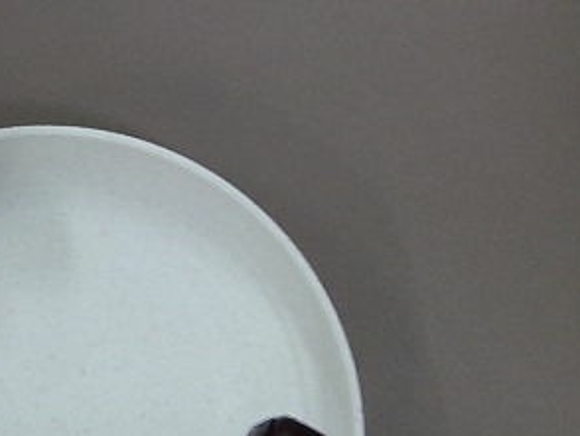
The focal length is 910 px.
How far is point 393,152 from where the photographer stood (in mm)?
326

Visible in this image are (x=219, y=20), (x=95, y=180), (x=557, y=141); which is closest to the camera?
(x=95, y=180)

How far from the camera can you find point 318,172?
0.321 m

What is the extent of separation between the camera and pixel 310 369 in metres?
0.305

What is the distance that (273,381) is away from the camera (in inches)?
12.22

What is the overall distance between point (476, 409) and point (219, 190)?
4.84 inches

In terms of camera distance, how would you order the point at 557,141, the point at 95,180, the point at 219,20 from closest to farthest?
1. the point at 95,180
2. the point at 219,20
3. the point at 557,141

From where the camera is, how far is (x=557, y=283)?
1.104 feet

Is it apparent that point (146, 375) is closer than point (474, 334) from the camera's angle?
Yes

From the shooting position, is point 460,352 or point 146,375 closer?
point 146,375

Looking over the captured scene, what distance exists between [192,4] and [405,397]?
0.155m

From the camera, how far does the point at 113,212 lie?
30.1cm

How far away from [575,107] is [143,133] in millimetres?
152

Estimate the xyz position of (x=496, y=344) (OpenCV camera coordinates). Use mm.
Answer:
(71, 44, 333)

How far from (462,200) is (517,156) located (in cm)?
2.5

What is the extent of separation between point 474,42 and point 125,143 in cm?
13.1

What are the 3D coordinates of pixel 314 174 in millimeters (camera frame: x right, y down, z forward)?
(8, -15, 321)

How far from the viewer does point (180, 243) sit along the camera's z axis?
12.00 inches

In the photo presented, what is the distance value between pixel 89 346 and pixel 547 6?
199mm

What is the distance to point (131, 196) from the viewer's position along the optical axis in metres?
0.298

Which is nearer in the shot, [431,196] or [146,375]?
[146,375]

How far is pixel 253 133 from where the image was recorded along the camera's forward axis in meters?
0.317

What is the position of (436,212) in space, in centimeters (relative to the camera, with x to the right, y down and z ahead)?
(5.1, -0.2, 32.9)
